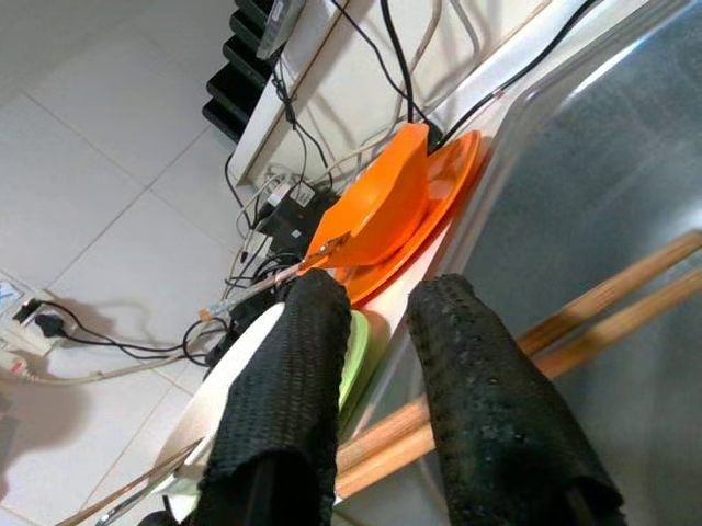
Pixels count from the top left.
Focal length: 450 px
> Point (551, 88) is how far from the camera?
About 37.4 centimetres.
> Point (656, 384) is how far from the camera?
About 31.1 centimetres.
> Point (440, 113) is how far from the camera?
About 55.9 centimetres.
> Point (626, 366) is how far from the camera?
About 32.2 centimetres.
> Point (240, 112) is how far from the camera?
About 82.4 centimetres.
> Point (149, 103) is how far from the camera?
About 92.6 centimetres.
